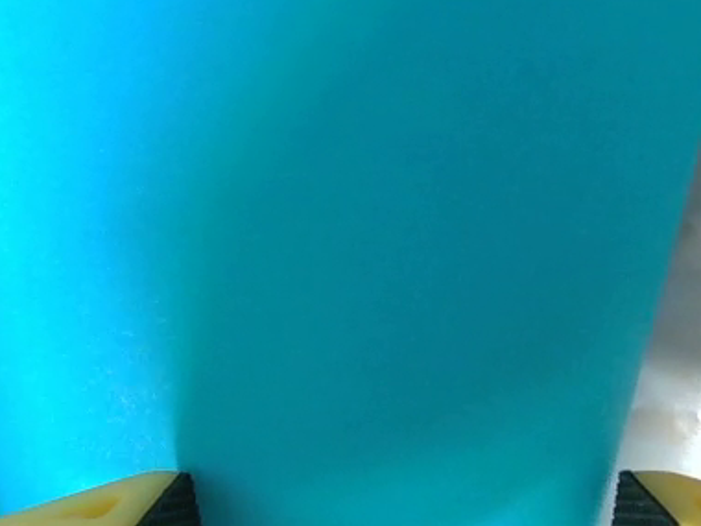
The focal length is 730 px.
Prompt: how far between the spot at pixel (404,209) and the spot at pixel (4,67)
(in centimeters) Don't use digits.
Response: Five centimetres.

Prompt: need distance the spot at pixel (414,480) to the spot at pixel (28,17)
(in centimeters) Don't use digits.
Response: Eight centimetres.

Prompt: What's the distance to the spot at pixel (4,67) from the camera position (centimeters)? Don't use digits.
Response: Nine centimetres.

